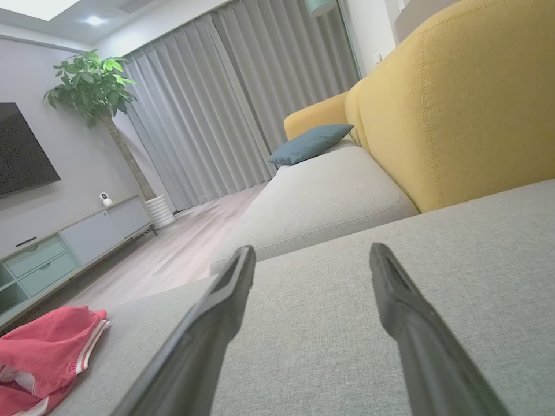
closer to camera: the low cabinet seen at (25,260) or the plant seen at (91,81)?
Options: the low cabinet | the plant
the low cabinet
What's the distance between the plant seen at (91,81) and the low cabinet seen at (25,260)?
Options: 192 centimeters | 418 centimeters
192 centimeters
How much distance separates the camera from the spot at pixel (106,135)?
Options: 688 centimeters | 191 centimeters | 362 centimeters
362 centimeters
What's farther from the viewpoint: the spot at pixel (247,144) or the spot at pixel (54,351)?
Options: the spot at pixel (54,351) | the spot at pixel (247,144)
the spot at pixel (247,144)
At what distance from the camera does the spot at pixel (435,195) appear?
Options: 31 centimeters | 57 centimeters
57 centimeters
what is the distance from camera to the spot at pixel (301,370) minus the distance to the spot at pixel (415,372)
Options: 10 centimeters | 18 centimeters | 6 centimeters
18 centimeters
